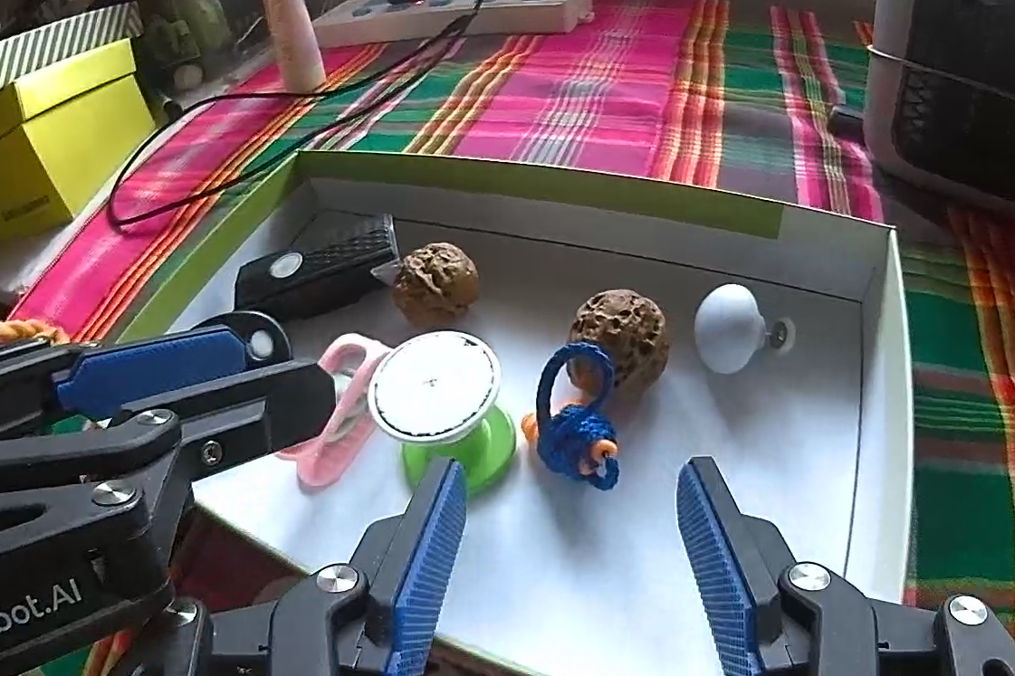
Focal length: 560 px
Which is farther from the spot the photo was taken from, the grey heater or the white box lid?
the grey heater
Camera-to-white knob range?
0.150 meters
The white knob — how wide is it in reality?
0.021 meters
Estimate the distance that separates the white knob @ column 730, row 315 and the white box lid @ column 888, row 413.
0.052 meters
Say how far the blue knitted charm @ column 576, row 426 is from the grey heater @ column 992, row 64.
0.216 meters
